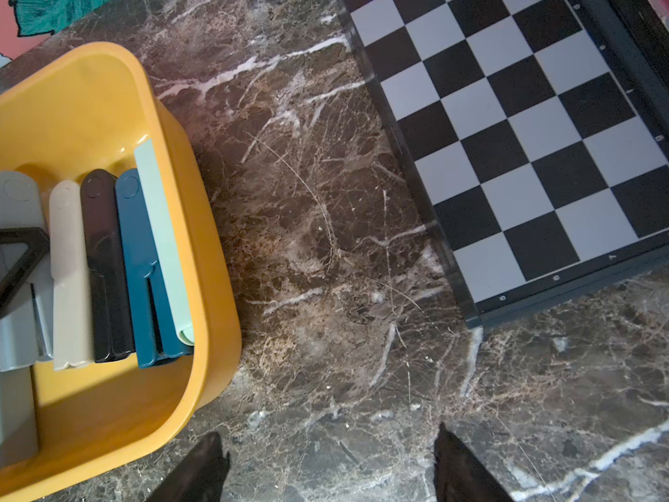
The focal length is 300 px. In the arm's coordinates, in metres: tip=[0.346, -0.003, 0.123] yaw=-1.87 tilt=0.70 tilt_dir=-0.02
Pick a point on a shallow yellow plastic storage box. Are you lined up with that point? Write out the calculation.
Shallow yellow plastic storage box: pixel (70, 123)
Going straight down, the gripper lands at: (364, 390)
Error right in the picture ≈ -0.222 m
Error up in the picture ≈ 0.184 m
Picture right, in the arm's axes = (cos(yaw), sin(yaw)) = (cos(-1.87), sin(-1.87)) = (-0.295, -0.956)
Picture up, in the arm's axes = (-sin(yaw), cos(yaw)) = (0.956, -0.295)
Move = error right · picture right + error up · picture up = -0.222 · (-0.295, -0.956) + 0.184 · (0.956, -0.295) = (0.241, 0.158) m
New position = tip + move = (0.346, -0.003) + (0.241, 0.158) = (0.587, 0.155) m
Length of the move = √(0.241² + 0.158²) = 0.288 m
Lined up (within 0.02 m)? 0.288 ≥ 0.02, so no
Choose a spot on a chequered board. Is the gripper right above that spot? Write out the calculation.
Chequered board: pixel (554, 186)
Going straight down, the gripper lands at: (364, 390)
Error right in the picture ≈ 0.108 m
Error up in the picture ≈ 0.108 m
Picture right, in the arm's axes = (cos(yaw), sin(yaw)) = (cos(-1.87), sin(-1.87)) = (-0.295, -0.956)
Picture up, in the arm's axes = (-sin(yaw), cos(yaw)) = (0.956, -0.295)
Move = error right · picture right + error up · picture up = 0.108 · (-0.295, -0.956) + 0.108 · (0.956, -0.295) = (0.071, -0.135) m
New position = tip + move = (0.346, -0.003) + (0.071, -0.135) = (0.417, -0.138) m
Length of the move = √(0.071² + (-0.135)²) = 0.153 m
Lined up (within 0.02 m)? 0.153 ≥ 0.02, so no
